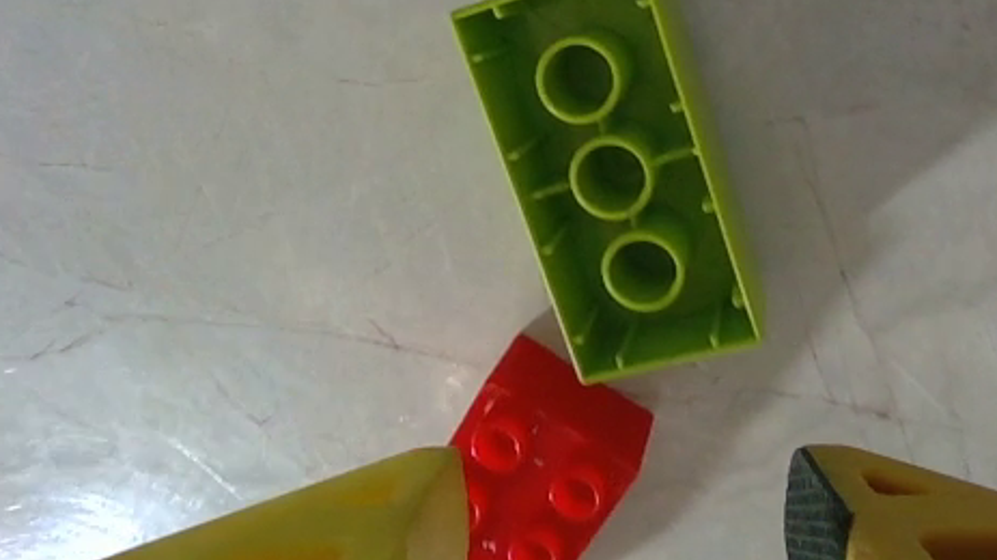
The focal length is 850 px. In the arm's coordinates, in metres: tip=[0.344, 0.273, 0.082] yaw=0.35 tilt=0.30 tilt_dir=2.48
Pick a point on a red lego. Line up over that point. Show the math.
Red lego: pixel (550, 446)
Spot straight below the gripper: (670, 334)
Offset right in the image ≈ -0.021 m
Offset up in the image ≈ -0.022 m
Image right, in the arm's axes = (cos(yaw), sin(yaw)) = (cos(0.35), sin(0.35)) = (0.939, 0.343)
Image up, in the arm's axes = (-sin(yaw), cos(yaw)) = (-0.343, 0.939)
Move = offset right × image right + offset up × image up = -0.021 × (0.939, 0.343) + (-0.022) × (-0.343, 0.939) = (-0.012, -0.028) m
New position = tip + move = (0.344, 0.273) + (-0.012, -0.028) = (0.332, 0.245) m
Distance to move = √((-0.012)² + (-0.028)²) = 0.030 m
Lined up to begin with (within 0.02 m)? 0.030 ≥ 0.02, so no
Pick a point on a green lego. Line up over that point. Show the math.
Green lego: pixel (578, 63)
Spot straight below the gripper: (670, 334)
Offset right in the image ≈ -0.015 m
Offset up in the image ≈ 0.044 m
Image right, in the arm's axes = (cos(yaw), sin(yaw)) = (cos(0.35), sin(0.35)) = (0.939, 0.343)
Image up, in the arm's axes = (-sin(yaw), cos(yaw)) = (-0.343, 0.939)
Move = offset right × image right + offset up × image up = -0.015 × (0.939, 0.343) + 0.044 × (-0.343, 0.939) = (-0.029, 0.036) m
New position = tip + move = (0.344, 0.273) + (-0.029, 0.036) = (0.315, 0.309) m
Distance to move = √((-0.029)² + 0.036²) = 0.046 m
Lined up to begin with (within 0.02 m)? 0.046 ≥ 0.02, so no
